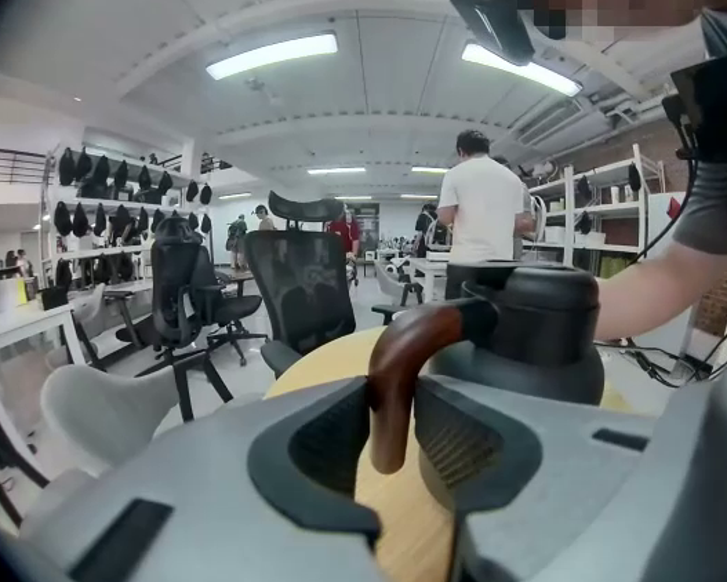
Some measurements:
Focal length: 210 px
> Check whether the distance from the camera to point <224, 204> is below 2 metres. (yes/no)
No.
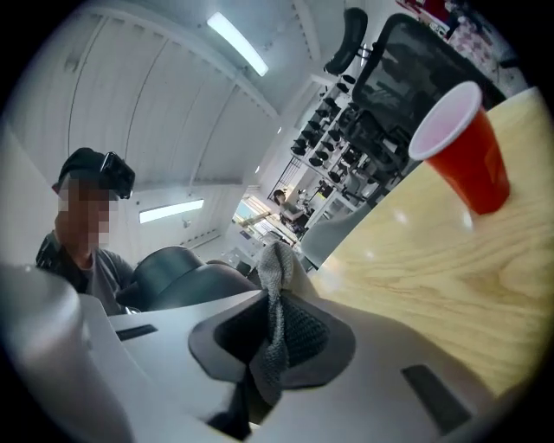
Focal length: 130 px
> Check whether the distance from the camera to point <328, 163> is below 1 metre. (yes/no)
No.
